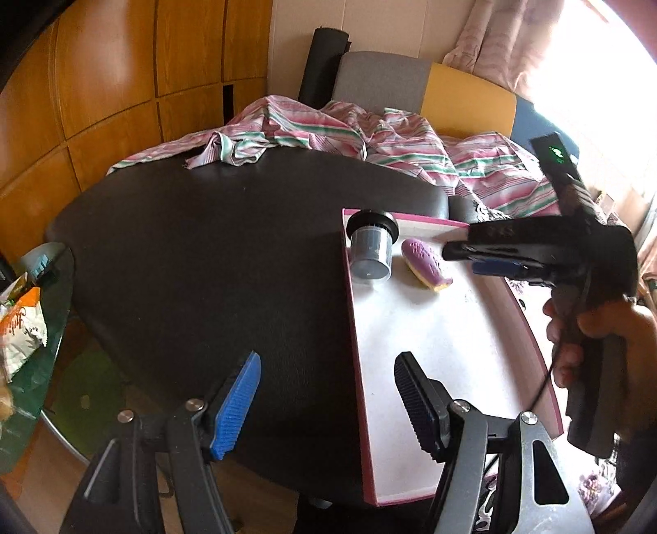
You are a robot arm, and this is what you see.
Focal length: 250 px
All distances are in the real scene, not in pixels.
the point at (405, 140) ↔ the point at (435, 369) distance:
667 millimetres
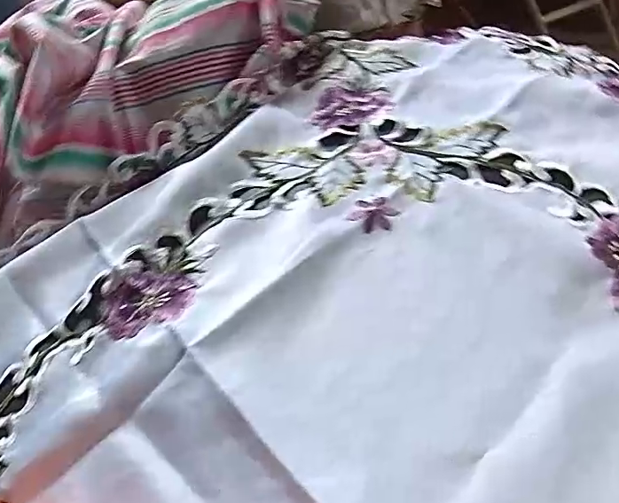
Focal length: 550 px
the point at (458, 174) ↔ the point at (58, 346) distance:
267 millimetres
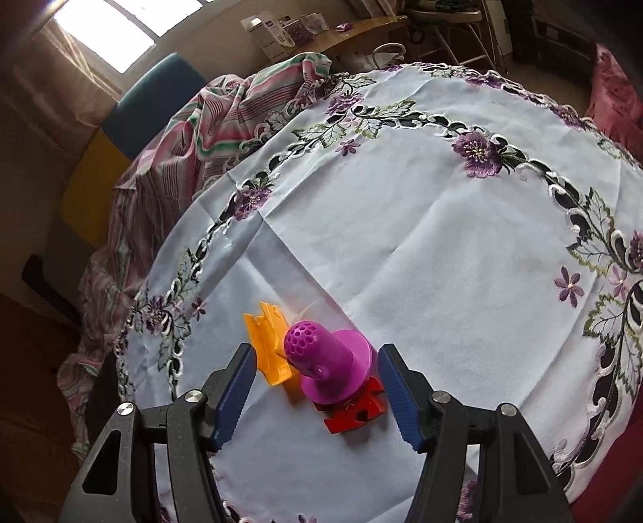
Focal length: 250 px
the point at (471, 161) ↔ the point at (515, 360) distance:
177 millimetres
